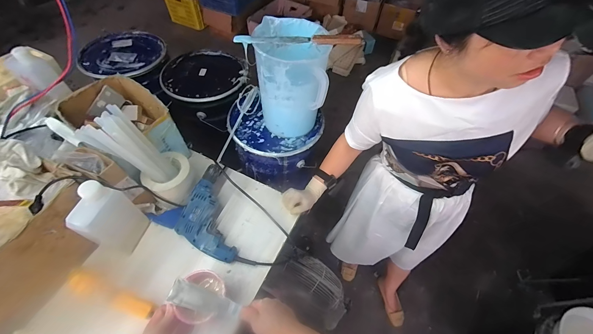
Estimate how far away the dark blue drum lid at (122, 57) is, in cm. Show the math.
Opposite edges: (77, 55), (166, 53)
True size ~ 32.6 cm
Size in the image = sqrt((166 - 77)**2 + (55 - 53)**2) = 89 px
Focal length ~ 260 px
Depth = focal length * true size / size in the image = 260 * 32.6 / 89 = 95.2 cm
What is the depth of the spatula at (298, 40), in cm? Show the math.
Opposite edges: (233, 39), (363, 39)
True size ~ 30.0 cm
Size in the image = 363 - 233 = 130 px
Depth = focal length * true size / size in the image = 260 * 30.0 / 130 = 60.0 cm
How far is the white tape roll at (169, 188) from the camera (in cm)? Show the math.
Opposite edges: (162, 153), (191, 191)
True size ~ 12.8 cm
Size in the image = sqrt((191 - 162)**2 + (191 - 153)**2) = 48 px
Depth = focal length * true size / size in the image = 260 * 12.8 / 48 = 69.3 cm
